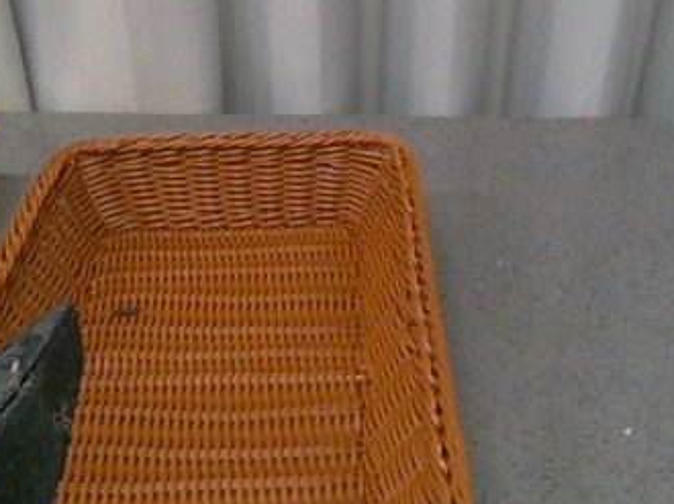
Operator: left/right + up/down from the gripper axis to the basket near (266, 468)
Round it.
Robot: left by 2 in / down by 10 in
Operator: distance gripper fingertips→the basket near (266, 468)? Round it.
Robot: 13 in
